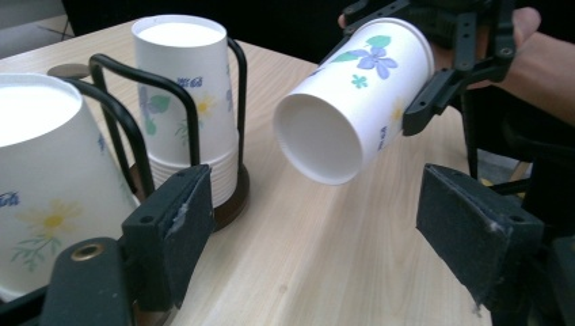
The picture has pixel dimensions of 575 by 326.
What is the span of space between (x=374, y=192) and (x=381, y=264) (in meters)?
0.083

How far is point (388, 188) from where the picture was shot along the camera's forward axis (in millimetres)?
310

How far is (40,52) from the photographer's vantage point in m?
0.405

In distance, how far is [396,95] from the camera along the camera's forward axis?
15.1 centimetres

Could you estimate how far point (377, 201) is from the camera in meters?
0.293

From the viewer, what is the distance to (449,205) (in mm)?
80

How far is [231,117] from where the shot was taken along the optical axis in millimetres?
210

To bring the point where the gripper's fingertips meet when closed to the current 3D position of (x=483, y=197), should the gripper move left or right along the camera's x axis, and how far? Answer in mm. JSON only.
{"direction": "right", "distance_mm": 39}

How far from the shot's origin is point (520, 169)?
1485 mm

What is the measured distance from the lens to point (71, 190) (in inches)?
4.57

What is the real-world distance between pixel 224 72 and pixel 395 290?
201mm

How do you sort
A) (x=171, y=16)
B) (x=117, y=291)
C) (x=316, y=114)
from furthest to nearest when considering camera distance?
1. (x=171, y=16)
2. (x=316, y=114)
3. (x=117, y=291)

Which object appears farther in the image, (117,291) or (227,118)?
(227,118)

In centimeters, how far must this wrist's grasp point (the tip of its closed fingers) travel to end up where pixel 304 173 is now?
5.3

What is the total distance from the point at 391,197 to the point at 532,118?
227 mm

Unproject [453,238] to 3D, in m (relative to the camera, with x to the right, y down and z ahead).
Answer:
(0.045, 0.020, 0.079)

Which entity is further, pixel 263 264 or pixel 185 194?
pixel 263 264

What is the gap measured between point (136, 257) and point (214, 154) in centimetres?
14.5

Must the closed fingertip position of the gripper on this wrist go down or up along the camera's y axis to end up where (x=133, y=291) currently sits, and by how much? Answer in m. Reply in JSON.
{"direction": "down", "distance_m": 0.021}

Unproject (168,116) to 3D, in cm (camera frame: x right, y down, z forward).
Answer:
(-7.2, -2.9, 17.8)

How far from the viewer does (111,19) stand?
4.299 feet

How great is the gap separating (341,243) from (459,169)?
0.205 meters

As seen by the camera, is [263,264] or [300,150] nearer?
[300,150]

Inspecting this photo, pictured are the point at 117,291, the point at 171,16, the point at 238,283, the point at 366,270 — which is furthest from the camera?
the point at 366,270

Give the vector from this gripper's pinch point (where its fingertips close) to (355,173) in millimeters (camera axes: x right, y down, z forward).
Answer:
(24, -3, 32)

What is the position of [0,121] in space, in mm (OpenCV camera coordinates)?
(-102, -15, 104)
